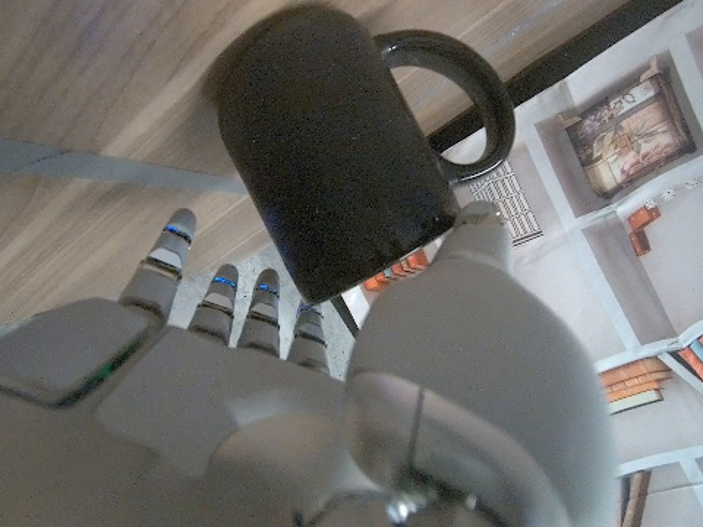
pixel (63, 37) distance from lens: 9.0 cm.
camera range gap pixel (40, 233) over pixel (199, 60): 3.7 cm.
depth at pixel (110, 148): 14.3 cm.
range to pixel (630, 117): 51.1 cm.
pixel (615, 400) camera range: 55.7 cm.
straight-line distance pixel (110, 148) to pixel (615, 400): 70.9 cm.
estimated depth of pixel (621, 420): 56.2 cm.
